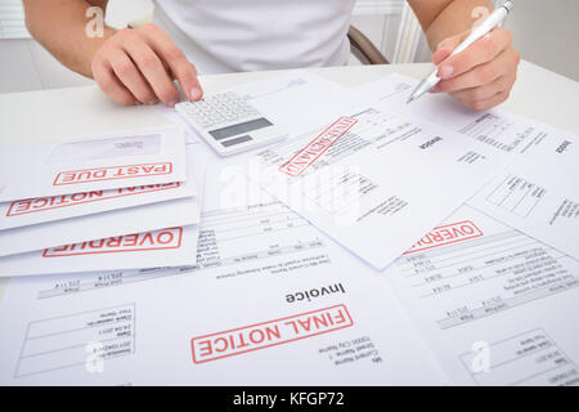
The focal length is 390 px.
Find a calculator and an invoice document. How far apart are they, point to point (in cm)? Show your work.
Calculator: at (229, 122), depth ≈ 41.7 cm
Invoice document: at (369, 173), depth ≈ 35.4 cm
Difference across the image ≈ 14.7 cm
Depth difference = 41.7 − 35.4 = 6.3 cm
Distance = √(difference across the image² + depth difference²) = √(14.7² + 6.3²) = 16.0 cm
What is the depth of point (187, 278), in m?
0.267
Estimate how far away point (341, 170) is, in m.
0.357
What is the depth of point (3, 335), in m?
0.236
